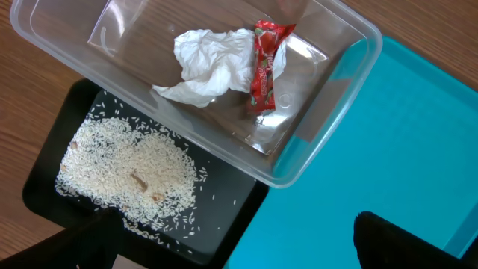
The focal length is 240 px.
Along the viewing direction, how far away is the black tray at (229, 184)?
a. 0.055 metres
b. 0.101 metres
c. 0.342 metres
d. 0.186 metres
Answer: c
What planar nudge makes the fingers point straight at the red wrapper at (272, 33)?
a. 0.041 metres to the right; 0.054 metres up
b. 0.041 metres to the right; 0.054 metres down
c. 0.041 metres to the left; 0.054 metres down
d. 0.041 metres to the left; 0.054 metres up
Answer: a
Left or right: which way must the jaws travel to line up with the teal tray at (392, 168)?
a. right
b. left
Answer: a
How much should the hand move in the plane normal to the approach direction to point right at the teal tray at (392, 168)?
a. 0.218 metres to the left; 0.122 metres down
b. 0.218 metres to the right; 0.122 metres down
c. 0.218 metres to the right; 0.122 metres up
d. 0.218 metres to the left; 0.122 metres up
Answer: b
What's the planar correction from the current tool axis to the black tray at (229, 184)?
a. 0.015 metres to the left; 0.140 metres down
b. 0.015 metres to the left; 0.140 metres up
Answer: a
